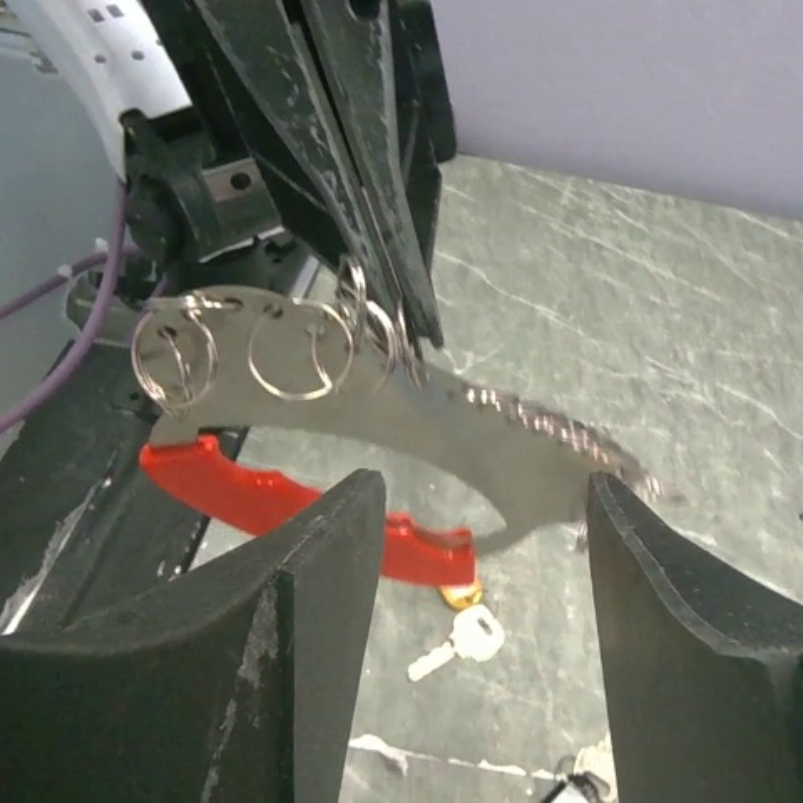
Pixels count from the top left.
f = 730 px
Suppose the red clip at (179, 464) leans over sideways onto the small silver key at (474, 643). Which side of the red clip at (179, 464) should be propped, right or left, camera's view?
right
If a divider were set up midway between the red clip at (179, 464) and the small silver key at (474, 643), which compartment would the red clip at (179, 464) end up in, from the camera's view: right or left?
left
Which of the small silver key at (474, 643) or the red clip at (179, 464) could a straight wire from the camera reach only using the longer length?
the small silver key
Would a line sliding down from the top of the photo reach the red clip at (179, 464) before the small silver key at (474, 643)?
yes
